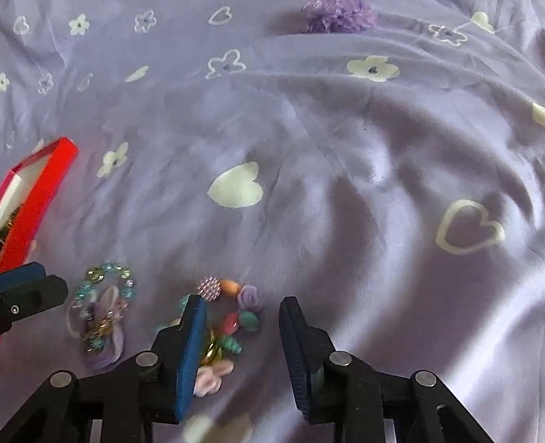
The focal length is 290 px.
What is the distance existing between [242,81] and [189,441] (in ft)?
0.849

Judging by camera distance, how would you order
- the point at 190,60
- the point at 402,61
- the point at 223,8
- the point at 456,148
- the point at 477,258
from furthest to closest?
1. the point at 223,8
2. the point at 190,60
3. the point at 402,61
4. the point at 456,148
5. the point at 477,258

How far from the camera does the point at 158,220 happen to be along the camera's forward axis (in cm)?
18.8

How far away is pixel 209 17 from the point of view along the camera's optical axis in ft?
1.099

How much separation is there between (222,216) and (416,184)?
0.114 meters

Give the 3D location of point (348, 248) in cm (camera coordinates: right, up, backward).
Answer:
(3.6, -1.2, -13.5)

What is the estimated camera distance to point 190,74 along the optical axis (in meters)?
0.272

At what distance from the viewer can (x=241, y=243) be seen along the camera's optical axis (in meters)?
0.158

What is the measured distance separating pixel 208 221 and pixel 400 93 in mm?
153

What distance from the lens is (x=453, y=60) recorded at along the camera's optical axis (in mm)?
191

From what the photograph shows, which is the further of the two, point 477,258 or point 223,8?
point 223,8

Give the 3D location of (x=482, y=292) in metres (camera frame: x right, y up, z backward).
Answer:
(0.085, -0.027, -0.092)

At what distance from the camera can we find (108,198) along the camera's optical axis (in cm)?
21.8

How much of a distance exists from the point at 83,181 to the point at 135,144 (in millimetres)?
73

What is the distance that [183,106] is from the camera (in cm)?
24.3

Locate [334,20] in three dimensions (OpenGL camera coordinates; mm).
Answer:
(67, 197, -234)

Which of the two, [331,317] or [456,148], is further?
[456,148]

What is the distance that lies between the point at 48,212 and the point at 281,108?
26.6cm

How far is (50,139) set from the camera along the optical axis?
357mm

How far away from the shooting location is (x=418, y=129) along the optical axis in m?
0.156

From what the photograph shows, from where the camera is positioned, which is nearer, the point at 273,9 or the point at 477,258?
the point at 477,258

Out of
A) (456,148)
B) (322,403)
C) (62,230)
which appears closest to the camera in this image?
(322,403)

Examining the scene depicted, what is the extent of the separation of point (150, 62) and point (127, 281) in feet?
1.003
